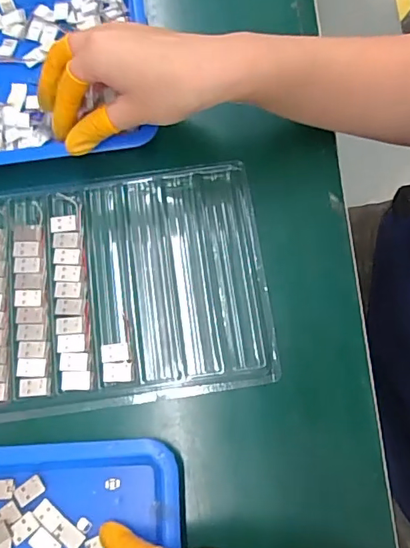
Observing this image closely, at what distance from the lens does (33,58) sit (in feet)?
1.329

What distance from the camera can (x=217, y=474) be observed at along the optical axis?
1.034 ft

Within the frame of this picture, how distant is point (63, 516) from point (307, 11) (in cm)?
42.8

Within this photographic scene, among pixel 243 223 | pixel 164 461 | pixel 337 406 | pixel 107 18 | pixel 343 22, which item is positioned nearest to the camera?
pixel 164 461

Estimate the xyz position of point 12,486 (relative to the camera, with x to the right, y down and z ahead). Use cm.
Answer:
(-12.1, 13.4, 30.8)

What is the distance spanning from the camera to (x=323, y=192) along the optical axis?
0.379 meters

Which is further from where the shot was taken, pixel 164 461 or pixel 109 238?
pixel 109 238

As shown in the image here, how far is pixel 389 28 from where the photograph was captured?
1456mm

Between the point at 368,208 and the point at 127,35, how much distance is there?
1.188ft

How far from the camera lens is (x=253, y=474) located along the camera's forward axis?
31.6cm

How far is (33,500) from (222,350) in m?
0.152

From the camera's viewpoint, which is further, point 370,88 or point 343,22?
point 343,22

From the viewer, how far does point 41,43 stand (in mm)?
410

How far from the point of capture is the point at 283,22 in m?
0.421

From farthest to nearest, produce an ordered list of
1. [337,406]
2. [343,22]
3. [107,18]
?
1. [343,22]
2. [107,18]
3. [337,406]

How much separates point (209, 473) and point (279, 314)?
0.380ft

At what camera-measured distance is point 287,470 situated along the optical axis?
318mm

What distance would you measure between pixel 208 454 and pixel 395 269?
21.3cm

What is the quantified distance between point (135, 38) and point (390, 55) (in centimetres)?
16.9

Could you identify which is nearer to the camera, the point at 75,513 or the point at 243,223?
the point at 75,513

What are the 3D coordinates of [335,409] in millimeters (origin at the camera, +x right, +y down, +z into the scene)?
(87, 91, 328)

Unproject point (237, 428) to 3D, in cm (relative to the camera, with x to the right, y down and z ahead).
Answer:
(2.1, 10.2, 32.5)

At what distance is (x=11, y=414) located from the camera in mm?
327
